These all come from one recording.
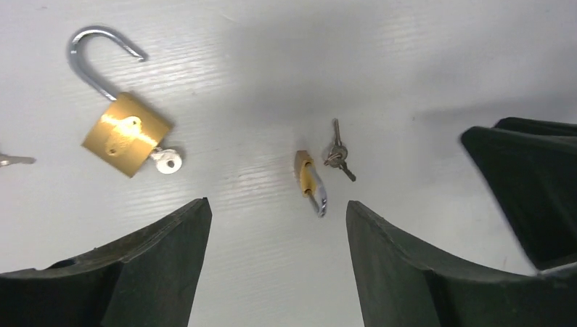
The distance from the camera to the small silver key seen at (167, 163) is 23.3 cm.
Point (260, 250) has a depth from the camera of 27.3 cm.
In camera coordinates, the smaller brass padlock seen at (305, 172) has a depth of 23.0 cm.
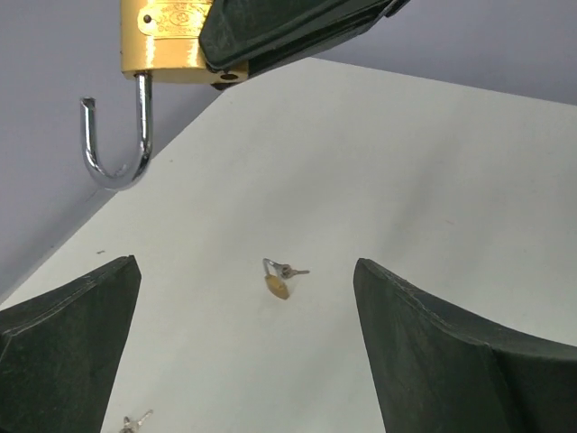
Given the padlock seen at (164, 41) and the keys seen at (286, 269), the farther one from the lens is the keys.
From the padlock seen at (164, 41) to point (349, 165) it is 49.3 cm.
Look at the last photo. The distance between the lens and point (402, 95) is 70.8 cm.
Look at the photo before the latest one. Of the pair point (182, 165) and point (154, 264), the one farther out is point (182, 165).
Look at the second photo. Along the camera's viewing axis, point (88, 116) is 16.3 cm out.
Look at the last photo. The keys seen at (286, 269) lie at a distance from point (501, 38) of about 52.1 cm.
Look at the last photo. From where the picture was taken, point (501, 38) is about 65.9 cm away.
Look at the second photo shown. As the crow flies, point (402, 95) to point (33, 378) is 72.4 cm.
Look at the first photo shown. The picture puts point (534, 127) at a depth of 20.3 cm.
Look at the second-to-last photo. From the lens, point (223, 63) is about 22.4 cm away.
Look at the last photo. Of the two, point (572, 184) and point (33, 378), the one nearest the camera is point (33, 378).
